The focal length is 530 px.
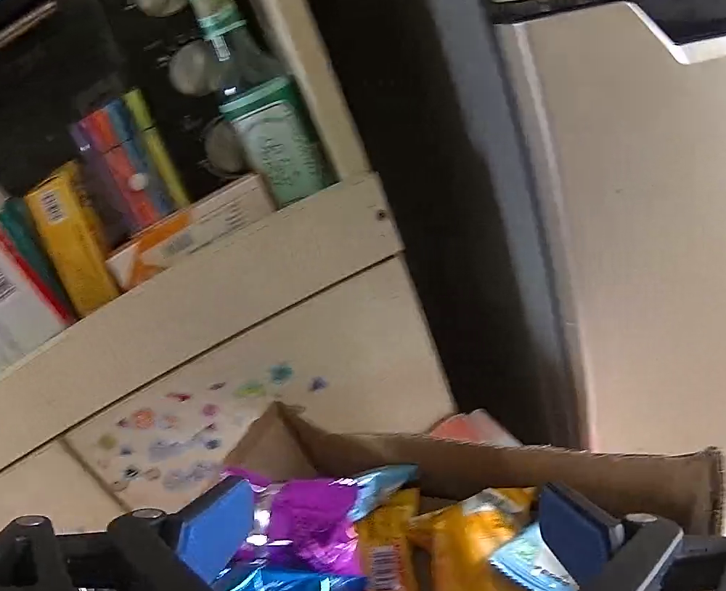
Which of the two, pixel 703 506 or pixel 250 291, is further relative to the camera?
pixel 250 291

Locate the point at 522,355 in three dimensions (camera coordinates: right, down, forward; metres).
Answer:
(0.138, 0.051, 0.454)

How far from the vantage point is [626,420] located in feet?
1.132

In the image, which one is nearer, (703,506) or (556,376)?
(703,506)

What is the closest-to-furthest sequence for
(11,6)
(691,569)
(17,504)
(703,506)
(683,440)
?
(691,569), (703,506), (11,6), (17,504), (683,440)

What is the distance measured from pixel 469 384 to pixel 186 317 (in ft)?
0.974

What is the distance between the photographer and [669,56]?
0.239 meters

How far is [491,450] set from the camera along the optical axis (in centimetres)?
28.8

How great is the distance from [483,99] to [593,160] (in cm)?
9.6

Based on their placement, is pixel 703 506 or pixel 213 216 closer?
pixel 703 506

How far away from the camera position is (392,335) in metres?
0.380

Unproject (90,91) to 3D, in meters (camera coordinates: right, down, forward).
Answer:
(-0.193, -0.149, 0.331)

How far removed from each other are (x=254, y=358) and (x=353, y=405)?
0.085 meters

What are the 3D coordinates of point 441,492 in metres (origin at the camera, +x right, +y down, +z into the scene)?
(0.050, 0.125, 0.329)

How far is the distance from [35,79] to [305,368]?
29.1 centimetres

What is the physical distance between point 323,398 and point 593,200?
226 millimetres

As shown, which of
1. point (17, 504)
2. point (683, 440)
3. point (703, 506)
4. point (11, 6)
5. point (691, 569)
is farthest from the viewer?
point (683, 440)

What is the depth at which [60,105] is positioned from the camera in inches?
12.88

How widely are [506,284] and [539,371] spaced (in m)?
0.082

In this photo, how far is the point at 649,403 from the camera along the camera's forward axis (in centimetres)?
34.5

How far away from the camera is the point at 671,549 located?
0.071 meters

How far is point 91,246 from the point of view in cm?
32.2

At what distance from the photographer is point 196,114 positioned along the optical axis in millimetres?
363
